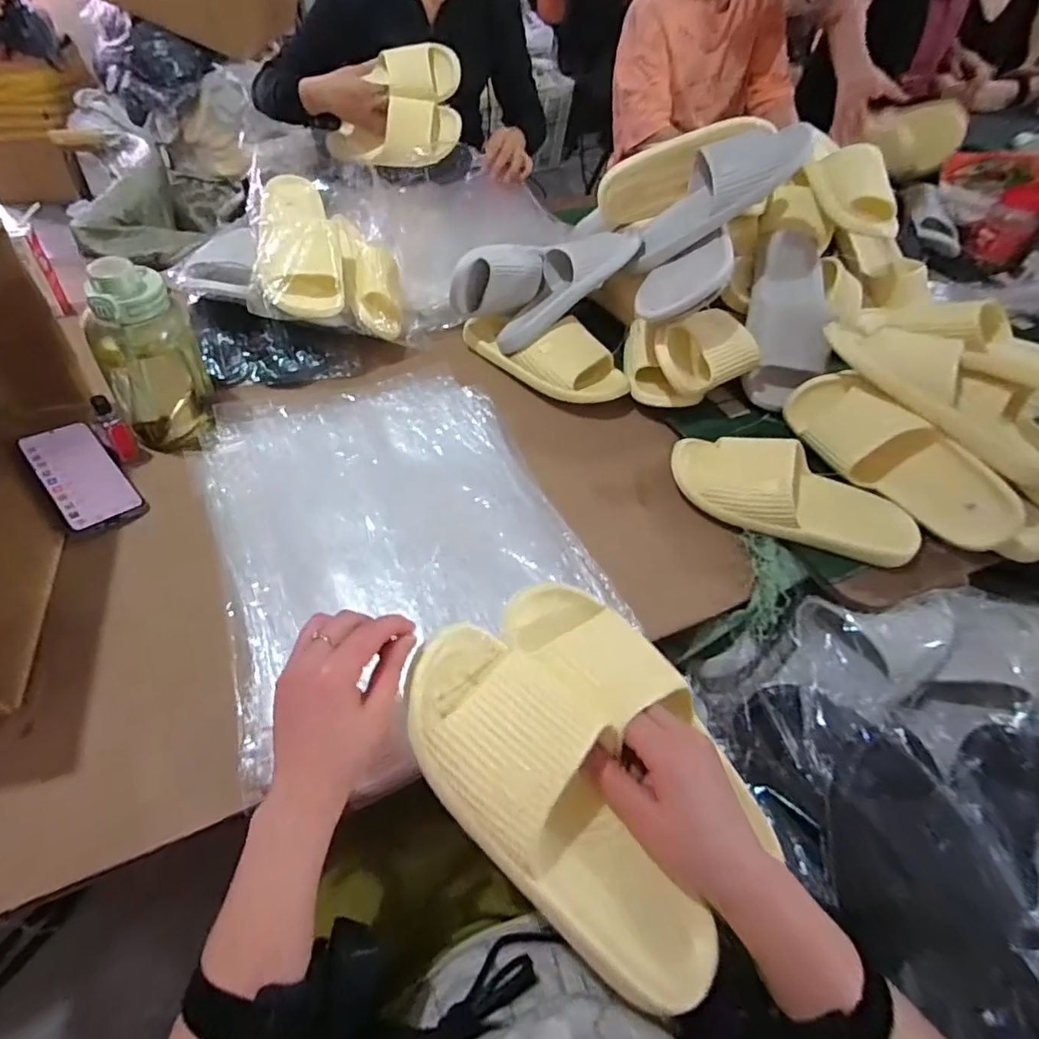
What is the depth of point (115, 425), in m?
0.630
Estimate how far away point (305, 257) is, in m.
0.743
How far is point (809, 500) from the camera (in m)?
0.600
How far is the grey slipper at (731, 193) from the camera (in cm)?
77.1
